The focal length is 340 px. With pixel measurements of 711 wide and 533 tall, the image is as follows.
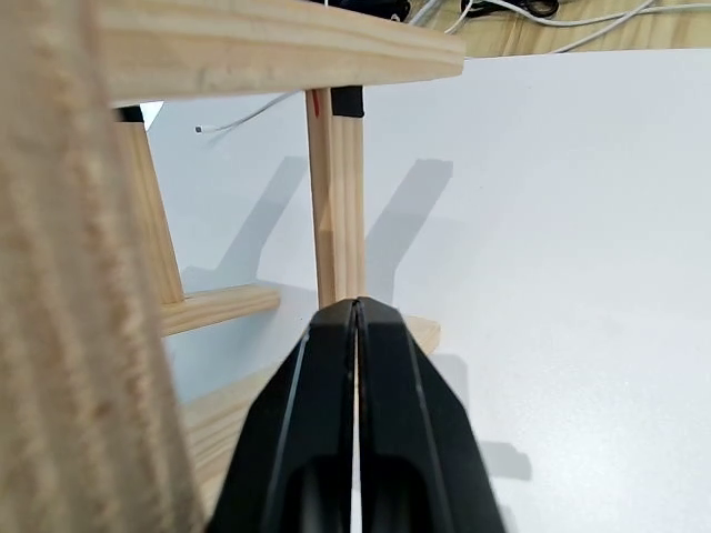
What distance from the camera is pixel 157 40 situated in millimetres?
66

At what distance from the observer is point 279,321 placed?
0.328m

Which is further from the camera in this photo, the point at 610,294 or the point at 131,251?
the point at 610,294

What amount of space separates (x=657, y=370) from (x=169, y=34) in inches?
11.17

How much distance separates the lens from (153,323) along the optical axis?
0.064m

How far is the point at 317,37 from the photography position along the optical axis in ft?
0.318

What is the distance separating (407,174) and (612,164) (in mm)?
164

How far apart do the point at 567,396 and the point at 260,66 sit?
9.75 inches

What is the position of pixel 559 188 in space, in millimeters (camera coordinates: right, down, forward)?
(163, -78, 269)

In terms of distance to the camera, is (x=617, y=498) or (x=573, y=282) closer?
(x=617, y=498)

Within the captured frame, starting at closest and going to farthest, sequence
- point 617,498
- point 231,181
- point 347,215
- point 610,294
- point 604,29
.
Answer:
point 347,215 → point 617,498 → point 610,294 → point 604,29 → point 231,181

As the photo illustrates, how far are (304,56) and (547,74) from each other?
314 mm

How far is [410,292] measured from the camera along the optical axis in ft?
0.941

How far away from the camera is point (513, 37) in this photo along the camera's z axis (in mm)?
349

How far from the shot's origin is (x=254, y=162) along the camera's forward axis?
0.425 metres

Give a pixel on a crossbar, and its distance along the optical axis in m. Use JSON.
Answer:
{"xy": [217, 308], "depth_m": 0.266}

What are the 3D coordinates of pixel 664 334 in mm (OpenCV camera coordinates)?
(196, 31, 212)

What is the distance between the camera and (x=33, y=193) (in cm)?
4.8
